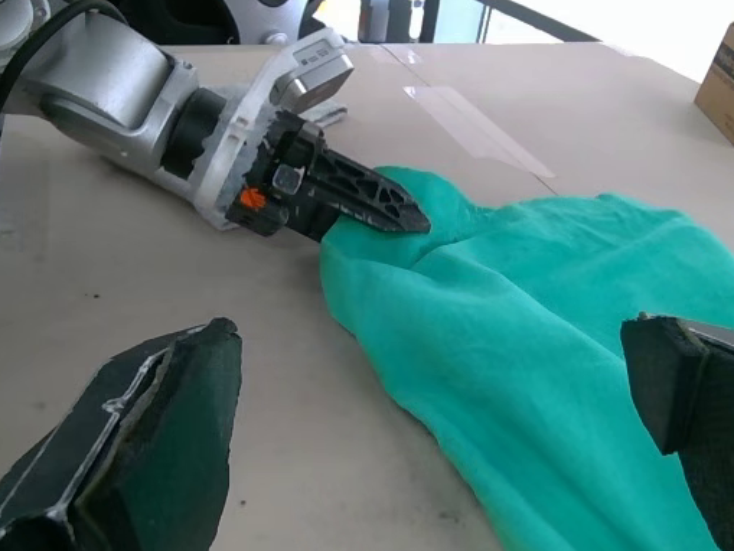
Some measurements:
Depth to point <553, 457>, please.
around 20.7 centimetres
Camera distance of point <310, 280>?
around 30.9 centimetres
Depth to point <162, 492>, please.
around 6.6 centimetres
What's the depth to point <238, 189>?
around 29.9 centimetres
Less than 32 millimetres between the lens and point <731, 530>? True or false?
false
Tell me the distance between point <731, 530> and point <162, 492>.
around 7.5 centimetres
